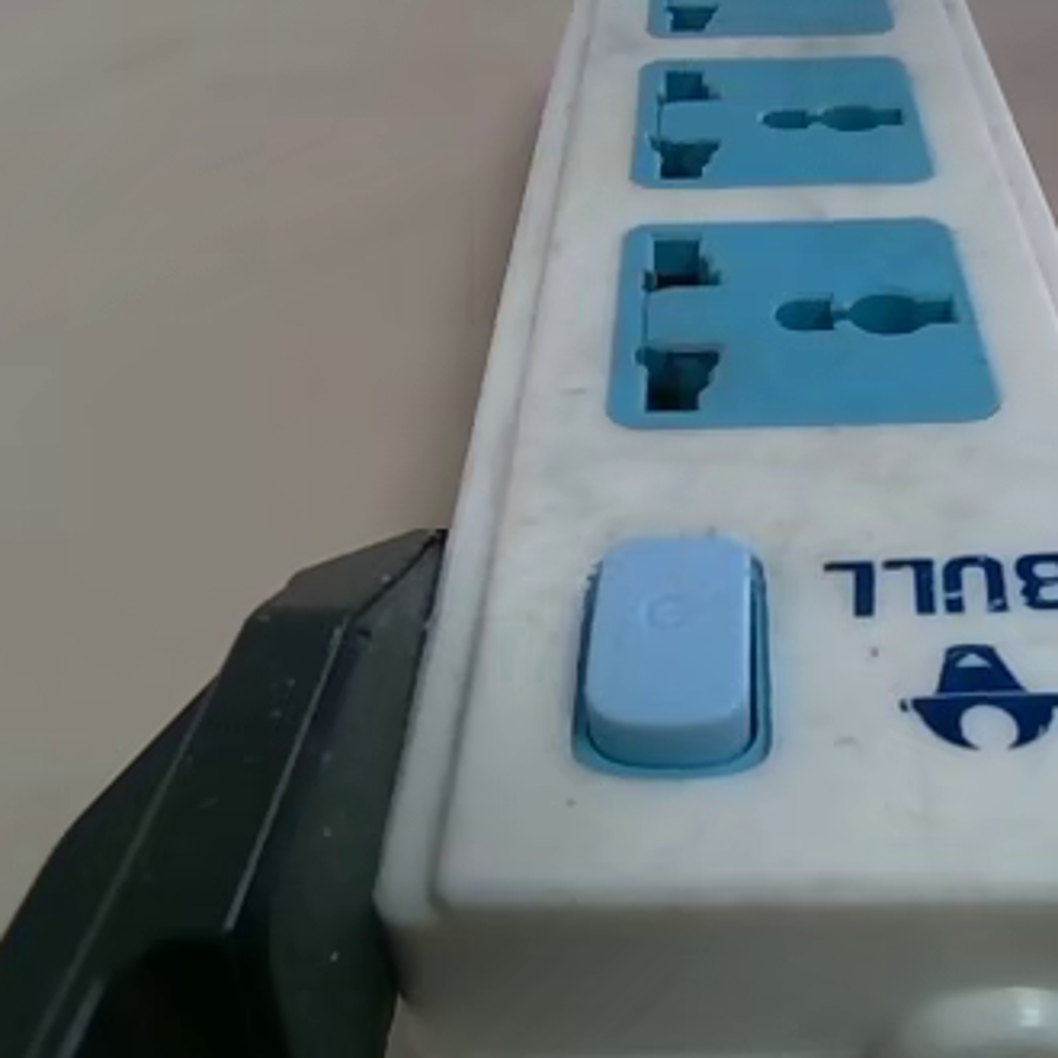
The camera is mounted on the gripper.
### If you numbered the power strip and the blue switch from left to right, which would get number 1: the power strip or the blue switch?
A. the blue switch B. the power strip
A

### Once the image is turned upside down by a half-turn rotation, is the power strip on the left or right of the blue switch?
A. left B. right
A

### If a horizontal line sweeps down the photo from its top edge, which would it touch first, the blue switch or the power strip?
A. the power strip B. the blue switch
B

